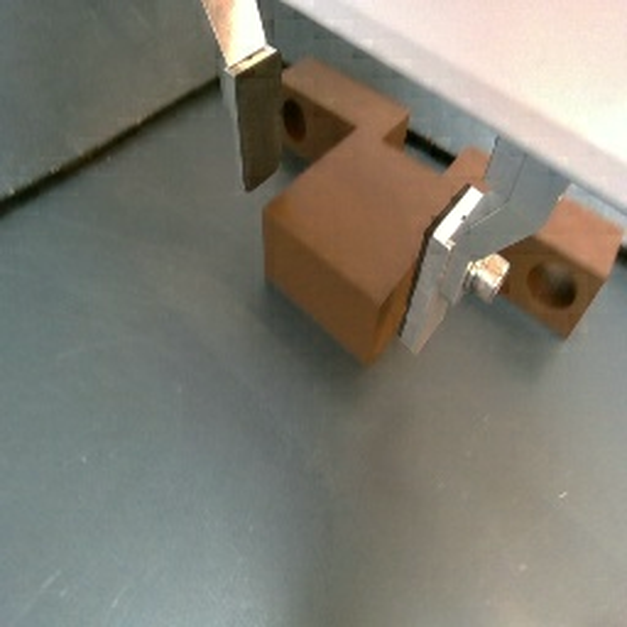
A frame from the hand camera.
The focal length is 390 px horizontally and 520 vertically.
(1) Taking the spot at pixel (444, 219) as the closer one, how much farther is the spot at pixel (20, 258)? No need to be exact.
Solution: Around 70 millimeters deeper.
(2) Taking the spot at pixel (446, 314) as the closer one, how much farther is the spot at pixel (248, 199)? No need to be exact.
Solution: Around 36 millimeters deeper.
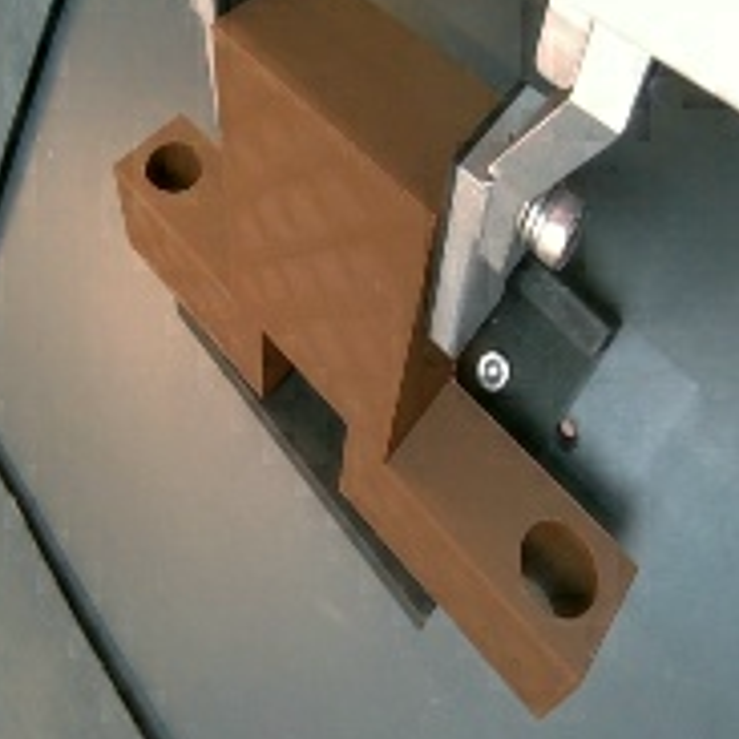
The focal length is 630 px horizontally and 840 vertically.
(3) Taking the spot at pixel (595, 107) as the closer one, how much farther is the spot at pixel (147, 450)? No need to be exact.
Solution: Around 191 millimeters deeper.
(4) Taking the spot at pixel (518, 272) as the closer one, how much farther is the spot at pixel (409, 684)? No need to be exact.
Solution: Around 74 millimeters deeper.
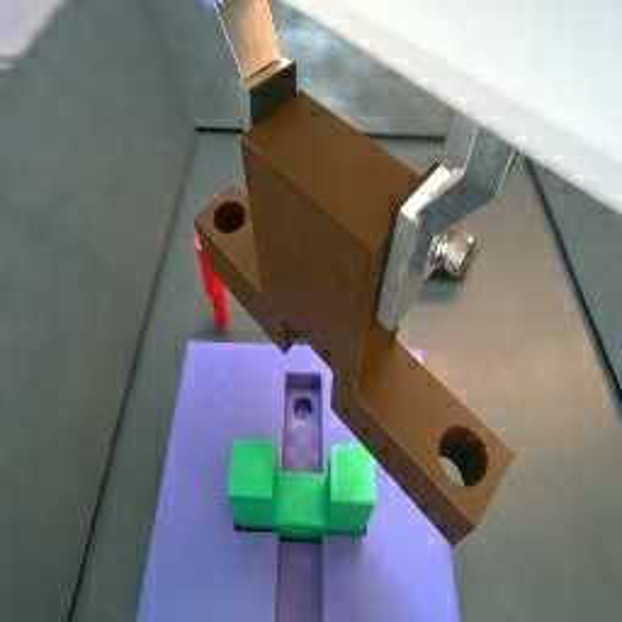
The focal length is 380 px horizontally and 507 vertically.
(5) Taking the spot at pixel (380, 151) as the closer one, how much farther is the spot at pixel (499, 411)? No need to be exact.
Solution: Around 261 millimeters deeper.
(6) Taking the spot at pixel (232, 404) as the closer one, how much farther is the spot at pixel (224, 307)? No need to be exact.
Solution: Around 90 millimeters deeper.
